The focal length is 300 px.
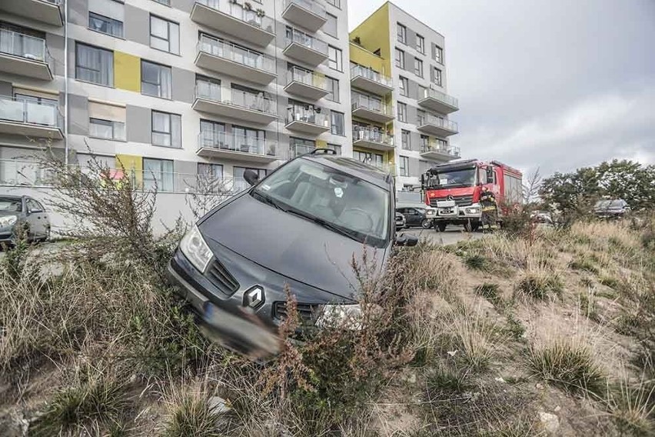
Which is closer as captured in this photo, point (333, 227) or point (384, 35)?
point (333, 227)

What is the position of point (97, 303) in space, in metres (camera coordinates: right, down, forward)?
(-2.07, 0.76, 2.74)

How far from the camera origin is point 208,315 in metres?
2.21

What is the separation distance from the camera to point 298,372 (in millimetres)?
1800

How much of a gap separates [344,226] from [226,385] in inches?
70.4

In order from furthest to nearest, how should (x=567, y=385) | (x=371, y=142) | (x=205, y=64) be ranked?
(x=371, y=142), (x=205, y=64), (x=567, y=385)

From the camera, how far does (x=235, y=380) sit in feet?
7.00

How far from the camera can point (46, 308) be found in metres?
2.65

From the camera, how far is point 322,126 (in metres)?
24.1

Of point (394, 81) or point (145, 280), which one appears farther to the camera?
point (394, 81)

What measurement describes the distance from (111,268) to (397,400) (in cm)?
302

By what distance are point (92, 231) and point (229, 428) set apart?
8.34 ft

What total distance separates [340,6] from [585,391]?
32.7m

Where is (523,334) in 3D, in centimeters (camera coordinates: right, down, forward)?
(202, 119, 313)

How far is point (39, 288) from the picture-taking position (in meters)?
2.84

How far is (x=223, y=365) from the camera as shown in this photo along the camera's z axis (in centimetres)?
218

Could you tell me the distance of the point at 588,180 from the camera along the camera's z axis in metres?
32.4

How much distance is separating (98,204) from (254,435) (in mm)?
2532

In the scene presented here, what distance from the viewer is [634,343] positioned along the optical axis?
275 centimetres

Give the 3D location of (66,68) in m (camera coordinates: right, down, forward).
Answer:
(-13.31, -7.63, 15.53)

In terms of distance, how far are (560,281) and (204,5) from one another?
23.2 meters

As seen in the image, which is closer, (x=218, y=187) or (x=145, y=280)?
(x=145, y=280)

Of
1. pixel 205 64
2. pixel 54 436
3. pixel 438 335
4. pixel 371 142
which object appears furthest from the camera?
pixel 371 142
